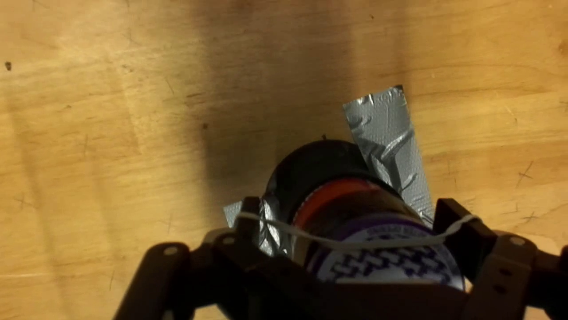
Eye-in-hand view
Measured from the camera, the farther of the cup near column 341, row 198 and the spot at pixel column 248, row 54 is the spot at pixel column 248, row 54.
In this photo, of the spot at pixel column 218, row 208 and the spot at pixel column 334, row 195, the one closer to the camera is the spot at pixel column 334, row 195.
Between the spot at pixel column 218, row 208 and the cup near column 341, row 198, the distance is 124 mm.
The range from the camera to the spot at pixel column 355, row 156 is 253 mm.
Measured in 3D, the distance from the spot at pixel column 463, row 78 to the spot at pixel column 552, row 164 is 111 mm.
